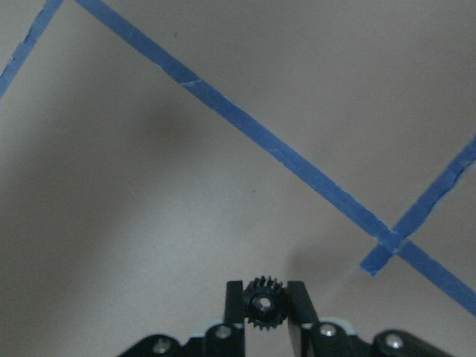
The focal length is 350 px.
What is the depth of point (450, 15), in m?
0.17
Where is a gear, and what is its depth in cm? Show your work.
Position in the image: (265, 294)
Opposite edges: (263, 276), (267, 328)
Apparent span = √((267 - 263)² + (328 - 276)²) = 52 px
Real span ≈ 2.3 cm
Distance = focal length · real span / apparent span = 350 · 2.3 / 52 = 15.5 cm
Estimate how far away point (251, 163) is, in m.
0.19
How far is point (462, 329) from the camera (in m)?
0.18
